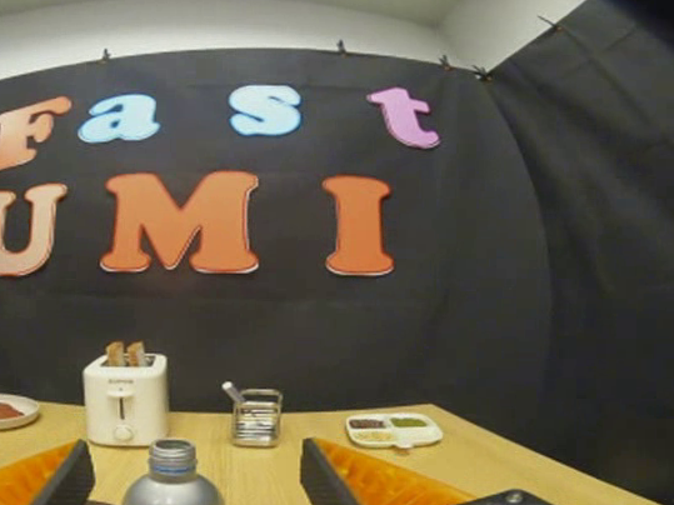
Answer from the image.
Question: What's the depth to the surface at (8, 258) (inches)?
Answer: Depth: 32.0 inches.

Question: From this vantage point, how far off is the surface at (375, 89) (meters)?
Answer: Its depth is about 1.151 meters.

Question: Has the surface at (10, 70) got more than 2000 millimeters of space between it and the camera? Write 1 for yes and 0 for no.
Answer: 0

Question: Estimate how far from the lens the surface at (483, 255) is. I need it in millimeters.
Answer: Looks like 1115 millimeters.

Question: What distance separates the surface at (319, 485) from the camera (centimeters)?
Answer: I'd say 11.5 centimeters.

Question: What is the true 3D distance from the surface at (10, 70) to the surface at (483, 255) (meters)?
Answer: Just about 1.777 meters.

